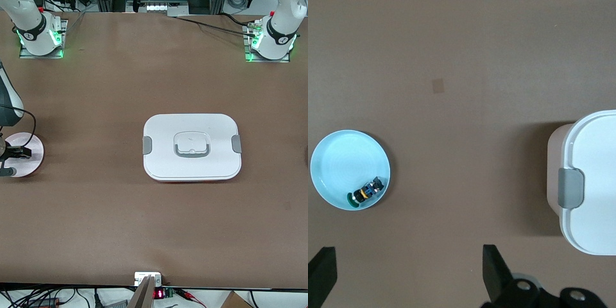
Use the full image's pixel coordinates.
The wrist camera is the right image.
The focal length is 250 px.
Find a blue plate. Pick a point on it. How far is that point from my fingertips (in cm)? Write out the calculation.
Where the fingertips would meet: at (411, 250), depth: about 16.4 cm
Blue plate: at (341, 160), depth: about 57.0 cm
Forward = object depth - fingertip depth = 57.0 - 16.4 = 40.6 cm
Right of the fingertips: about -18.5 cm
Down from the fingertips: about -5.3 cm
Distance = sqrt(forward^2 + right^2 + down^2) = sqrt(40.6^2 + (-18.5)^2 + (-5.3)^2) = 44.9 cm
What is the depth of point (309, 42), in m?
0.540
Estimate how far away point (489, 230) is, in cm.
56.9
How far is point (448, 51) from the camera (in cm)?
52.1
